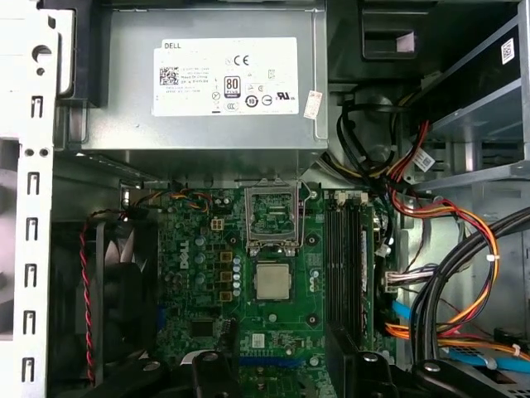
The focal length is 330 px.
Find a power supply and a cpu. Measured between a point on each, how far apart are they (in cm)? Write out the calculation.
Power supply: pixel (208, 83), depth ~ 17.6 cm
Cpu: pixel (272, 283), depth ~ 30.6 cm
Gap across the image ~ 14.4 cm
Depth gap = 30.6 - 17.6 = 13.0 cm
Straight-line distance = sqrt(gap across the image**2 + depth gap**2) = sqrt(14.4**2 + 13.0**2) = 19.4 cm
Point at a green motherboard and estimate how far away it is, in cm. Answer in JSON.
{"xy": [199, 290], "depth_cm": 31.1}
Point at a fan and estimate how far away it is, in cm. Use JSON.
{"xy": [125, 290], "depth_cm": 20.5}
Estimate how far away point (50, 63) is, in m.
0.161
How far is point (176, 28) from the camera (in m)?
0.177
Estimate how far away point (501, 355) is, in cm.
26.5
